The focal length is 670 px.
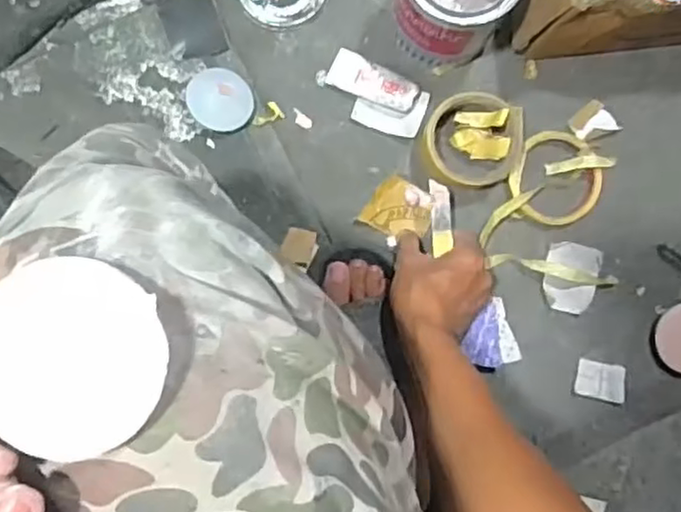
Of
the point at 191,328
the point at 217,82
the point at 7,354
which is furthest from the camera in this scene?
the point at 217,82

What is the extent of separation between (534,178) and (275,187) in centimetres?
26.1

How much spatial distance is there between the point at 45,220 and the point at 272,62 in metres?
0.461

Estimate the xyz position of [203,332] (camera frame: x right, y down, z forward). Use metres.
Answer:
(-0.051, 0.028, 0.252)

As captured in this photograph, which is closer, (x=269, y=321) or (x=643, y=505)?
(x=269, y=321)

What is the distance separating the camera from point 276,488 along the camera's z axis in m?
0.262

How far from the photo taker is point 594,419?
0.682m

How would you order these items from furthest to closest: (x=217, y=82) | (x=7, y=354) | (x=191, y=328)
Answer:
(x=217, y=82) → (x=191, y=328) → (x=7, y=354)

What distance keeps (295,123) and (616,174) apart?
322mm

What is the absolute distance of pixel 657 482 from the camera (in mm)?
697

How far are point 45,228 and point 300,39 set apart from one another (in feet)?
1.571

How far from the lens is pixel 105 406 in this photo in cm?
23.0

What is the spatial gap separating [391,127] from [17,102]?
376 mm

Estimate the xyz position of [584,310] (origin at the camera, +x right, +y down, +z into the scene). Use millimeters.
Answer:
(238, 52, 677)

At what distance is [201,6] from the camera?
2.153 ft

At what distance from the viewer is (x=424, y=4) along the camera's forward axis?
56.2 centimetres

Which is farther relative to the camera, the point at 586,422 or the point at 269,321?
the point at 586,422

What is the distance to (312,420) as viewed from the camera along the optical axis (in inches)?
11.42

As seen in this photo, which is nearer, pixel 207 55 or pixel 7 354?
pixel 7 354

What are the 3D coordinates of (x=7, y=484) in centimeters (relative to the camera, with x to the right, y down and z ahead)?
(-11.0, 7.5, 22.7)

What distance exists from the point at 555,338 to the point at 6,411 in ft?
1.825

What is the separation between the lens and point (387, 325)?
60.7 cm

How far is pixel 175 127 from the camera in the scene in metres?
0.655
